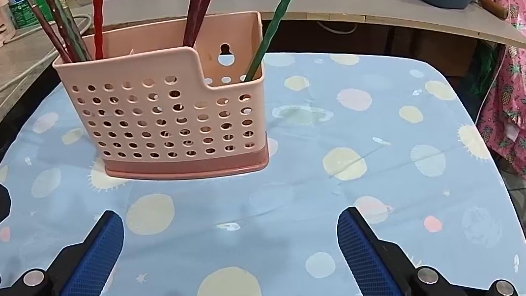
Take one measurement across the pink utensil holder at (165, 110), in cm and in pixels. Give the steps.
Real span: about 15.9 cm
Edges: (155, 22), (171, 179)
Span in the image = sqrt((171 - 155)^2 + (179 - 22)^2) = 158 px
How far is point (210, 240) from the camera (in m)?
0.258
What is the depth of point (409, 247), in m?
0.224
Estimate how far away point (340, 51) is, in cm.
66.6
